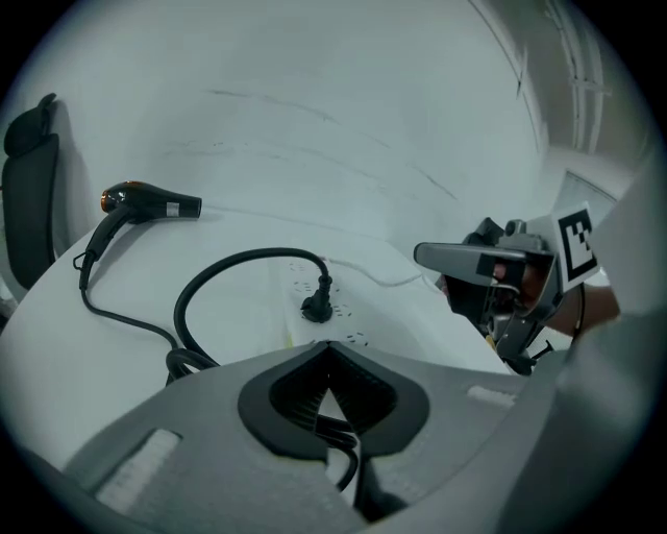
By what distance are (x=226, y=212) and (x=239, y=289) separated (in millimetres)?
301

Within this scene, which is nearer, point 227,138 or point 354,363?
point 354,363

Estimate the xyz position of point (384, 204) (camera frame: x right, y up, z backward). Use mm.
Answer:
(185, 222, -538)

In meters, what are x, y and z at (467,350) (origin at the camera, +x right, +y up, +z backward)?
(0.272, -0.174, -0.238)

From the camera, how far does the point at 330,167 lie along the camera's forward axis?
41.2 centimetres

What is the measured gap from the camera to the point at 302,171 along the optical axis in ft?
1.304

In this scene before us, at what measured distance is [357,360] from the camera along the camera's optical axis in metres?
0.076

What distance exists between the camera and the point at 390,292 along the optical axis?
1.052ft

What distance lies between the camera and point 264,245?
1.007 ft

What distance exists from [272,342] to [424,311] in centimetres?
30.4

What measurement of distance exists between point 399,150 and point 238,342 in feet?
2.071

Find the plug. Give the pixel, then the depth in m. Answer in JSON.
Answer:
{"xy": [318, 306], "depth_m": 0.164}

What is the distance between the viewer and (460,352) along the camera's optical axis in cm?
23.1

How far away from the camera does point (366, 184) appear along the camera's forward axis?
47.3cm

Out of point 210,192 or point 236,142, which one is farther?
point 210,192

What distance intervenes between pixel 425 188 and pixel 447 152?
0.603 feet

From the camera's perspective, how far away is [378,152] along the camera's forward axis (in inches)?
16.56

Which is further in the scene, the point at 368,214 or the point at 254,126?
the point at 368,214
